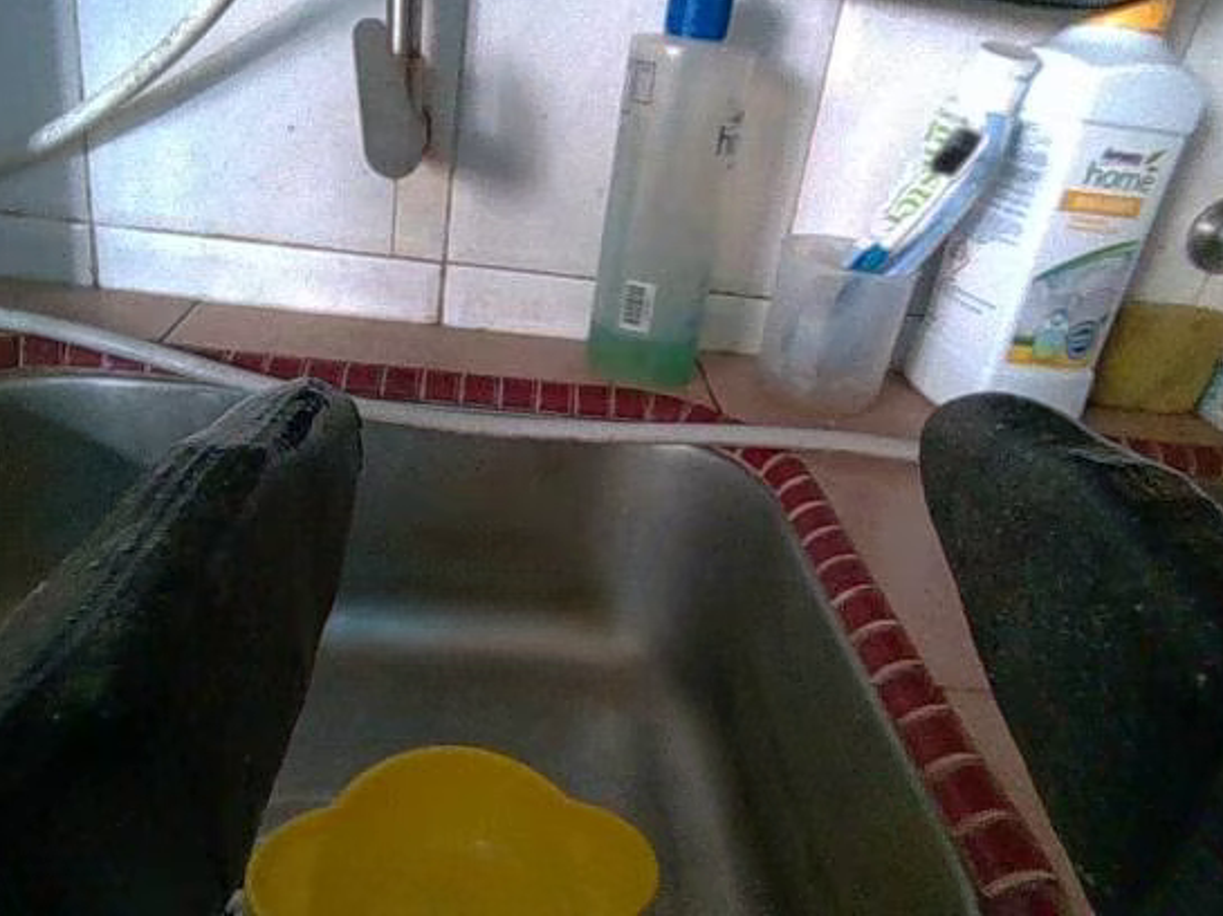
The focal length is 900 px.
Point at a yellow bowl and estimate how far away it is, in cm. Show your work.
Position in the image: (443, 831)
Opposite edges: (274, 831), (638, 831)
Size in pixels = 638 - 274 = 364 px
Physical size: about 13.8 cm
Distance from the camera = focal length * physical size / size in pixels = 900 * 13.8 / 364 = 34.1 cm
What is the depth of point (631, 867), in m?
0.34
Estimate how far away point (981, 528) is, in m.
0.09
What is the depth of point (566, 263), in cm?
52.1
